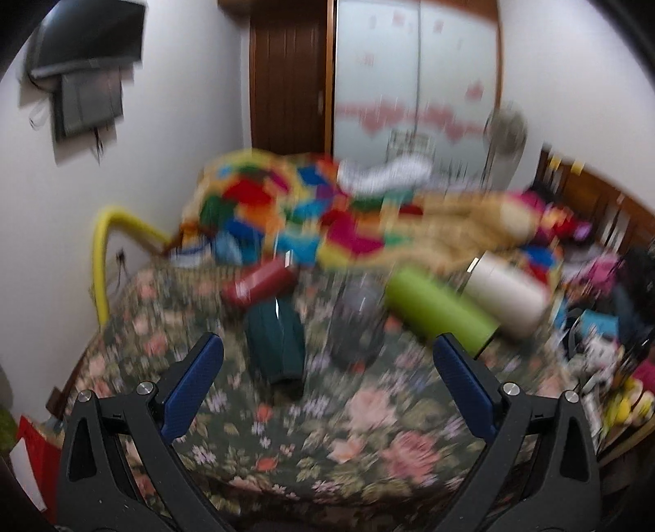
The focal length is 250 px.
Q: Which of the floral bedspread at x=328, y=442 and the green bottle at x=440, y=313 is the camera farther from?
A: the green bottle
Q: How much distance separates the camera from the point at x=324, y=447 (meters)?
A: 0.208 meters
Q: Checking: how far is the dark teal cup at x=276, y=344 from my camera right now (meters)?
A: 0.250 meters
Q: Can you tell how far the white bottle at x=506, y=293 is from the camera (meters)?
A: 0.284 meters
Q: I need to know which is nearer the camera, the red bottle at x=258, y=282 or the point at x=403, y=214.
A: the red bottle at x=258, y=282
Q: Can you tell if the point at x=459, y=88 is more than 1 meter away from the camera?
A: yes
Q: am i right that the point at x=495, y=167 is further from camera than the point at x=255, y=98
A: no
